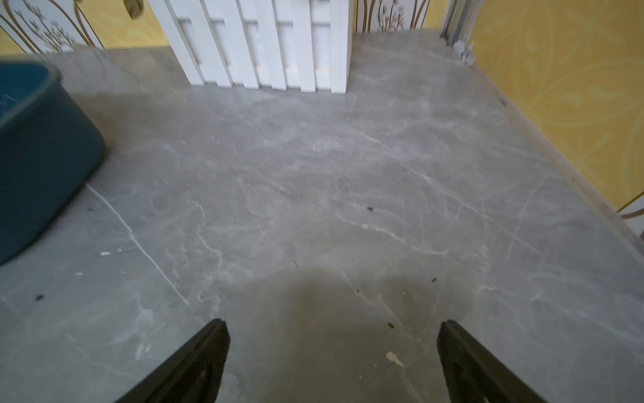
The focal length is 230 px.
- gripper advance to level with the white fence planter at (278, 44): 0.229 m
- sideways move to the white fence planter: left: 0.058 m
